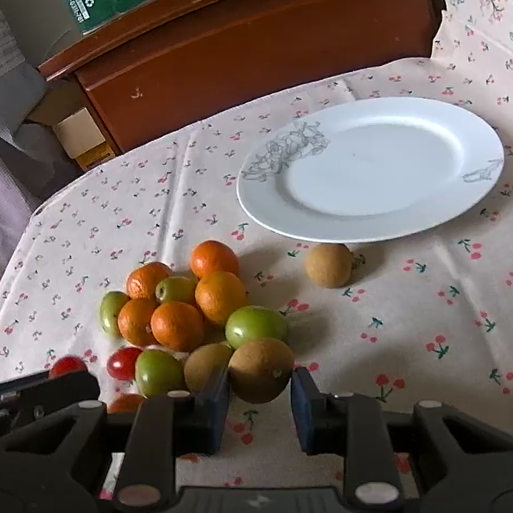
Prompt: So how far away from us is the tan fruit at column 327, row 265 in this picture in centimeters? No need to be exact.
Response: 22 centimetres

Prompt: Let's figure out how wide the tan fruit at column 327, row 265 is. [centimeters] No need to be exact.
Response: 3 centimetres

